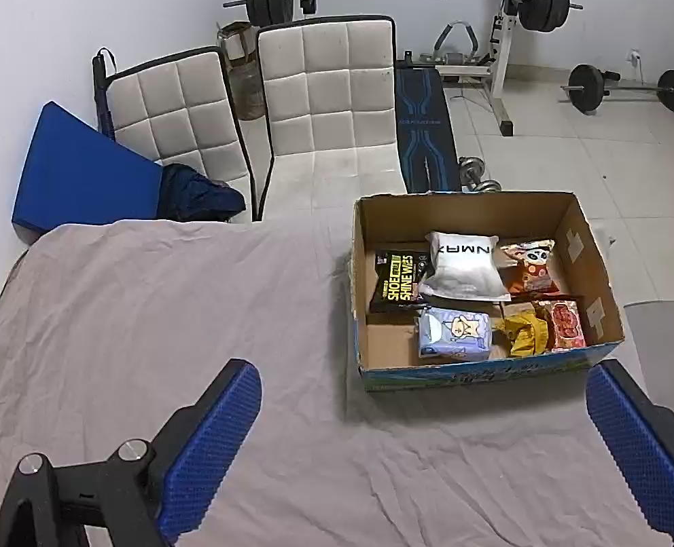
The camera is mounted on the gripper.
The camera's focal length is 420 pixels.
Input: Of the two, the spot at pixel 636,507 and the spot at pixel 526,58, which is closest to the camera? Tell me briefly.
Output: The spot at pixel 636,507 is closer.
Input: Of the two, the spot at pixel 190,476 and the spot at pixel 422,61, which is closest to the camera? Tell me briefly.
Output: The spot at pixel 190,476 is closer.
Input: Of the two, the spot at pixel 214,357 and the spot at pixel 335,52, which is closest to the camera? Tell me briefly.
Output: The spot at pixel 214,357 is closer.
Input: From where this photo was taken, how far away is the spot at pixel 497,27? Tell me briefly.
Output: Around 1808 millimeters.
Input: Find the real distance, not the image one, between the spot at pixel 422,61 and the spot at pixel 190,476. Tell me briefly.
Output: Estimated: 2430 millimeters.
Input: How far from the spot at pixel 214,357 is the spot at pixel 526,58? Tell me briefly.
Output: My estimate is 2484 millimeters.
